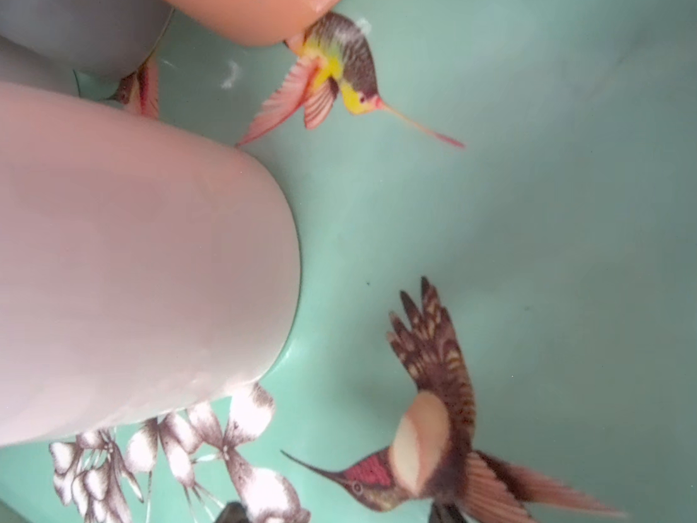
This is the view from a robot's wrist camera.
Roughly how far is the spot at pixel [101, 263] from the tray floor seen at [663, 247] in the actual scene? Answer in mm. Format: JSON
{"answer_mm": 111}
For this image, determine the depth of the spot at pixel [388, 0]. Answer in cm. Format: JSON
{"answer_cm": 11.9}
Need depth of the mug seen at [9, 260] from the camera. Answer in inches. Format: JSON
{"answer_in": 2.8}
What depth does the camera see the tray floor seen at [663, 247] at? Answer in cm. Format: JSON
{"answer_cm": 8.5}
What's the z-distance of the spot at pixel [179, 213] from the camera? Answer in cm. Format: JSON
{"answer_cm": 9.7}
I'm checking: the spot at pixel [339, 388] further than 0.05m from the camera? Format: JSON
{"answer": true}
